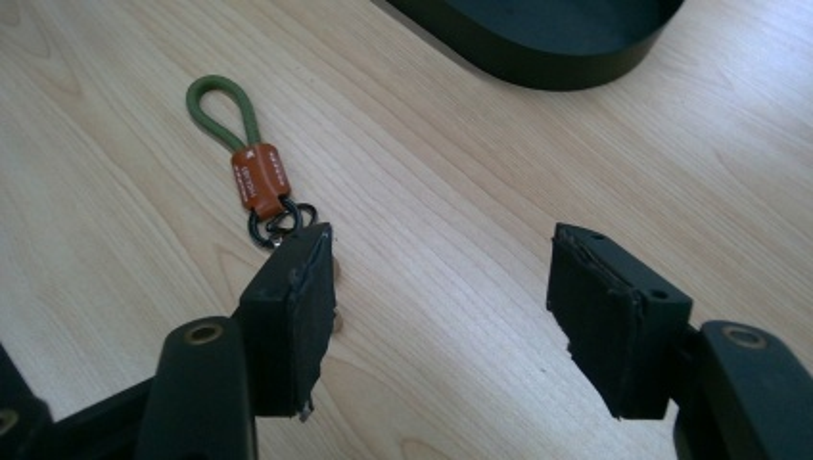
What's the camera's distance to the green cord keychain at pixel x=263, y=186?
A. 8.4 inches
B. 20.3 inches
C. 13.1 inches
A

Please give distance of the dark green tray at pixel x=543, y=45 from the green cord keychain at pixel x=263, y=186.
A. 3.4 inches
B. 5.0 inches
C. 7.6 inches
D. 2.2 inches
C

